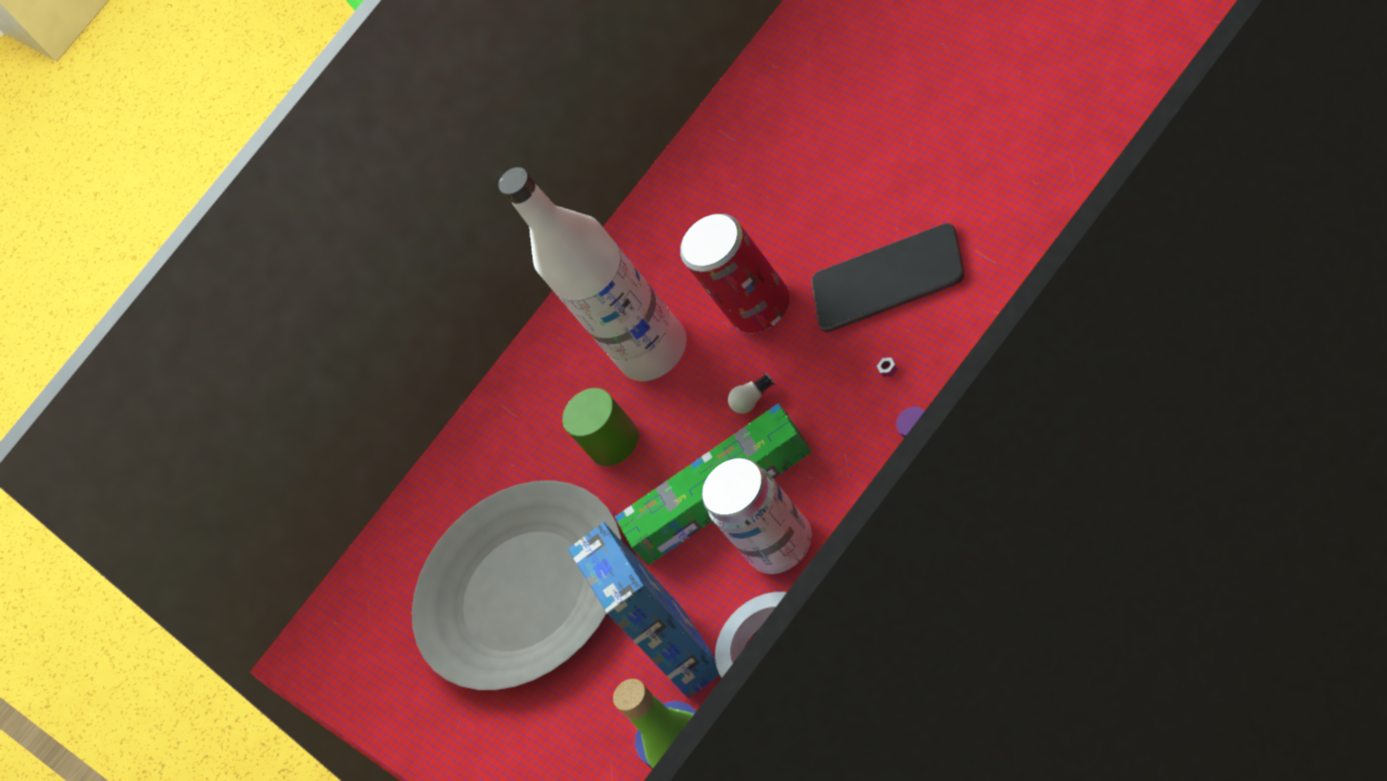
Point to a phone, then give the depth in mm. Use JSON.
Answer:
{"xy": [888, 278], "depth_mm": 3384}

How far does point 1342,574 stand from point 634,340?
0.723 m

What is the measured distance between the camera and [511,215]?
12.376 ft

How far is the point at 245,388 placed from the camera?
11.805ft

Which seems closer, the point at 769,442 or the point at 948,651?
the point at 948,651

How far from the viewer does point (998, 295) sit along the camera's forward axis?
130.84 inches

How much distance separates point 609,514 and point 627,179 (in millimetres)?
624

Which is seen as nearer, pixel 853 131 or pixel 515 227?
pixel 853 131

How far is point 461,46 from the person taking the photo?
362.7 centimetres

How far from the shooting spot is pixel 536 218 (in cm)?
328.0

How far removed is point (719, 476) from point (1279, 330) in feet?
1.807

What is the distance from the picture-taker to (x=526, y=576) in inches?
133.46

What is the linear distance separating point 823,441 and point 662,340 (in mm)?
212

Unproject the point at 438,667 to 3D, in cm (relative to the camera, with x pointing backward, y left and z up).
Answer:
(-335.9, 24.7, -26.8)

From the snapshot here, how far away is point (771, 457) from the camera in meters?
3.302

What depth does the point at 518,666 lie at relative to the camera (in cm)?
332.4

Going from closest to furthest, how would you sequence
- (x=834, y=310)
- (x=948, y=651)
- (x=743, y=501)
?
(x=948, y=651)
(x=743, y=501)
(x=834, y=310)

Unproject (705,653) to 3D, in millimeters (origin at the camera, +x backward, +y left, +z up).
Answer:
(-3200, -11, -243)

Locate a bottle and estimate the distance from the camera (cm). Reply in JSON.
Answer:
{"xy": [597, 282], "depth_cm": 333.5}
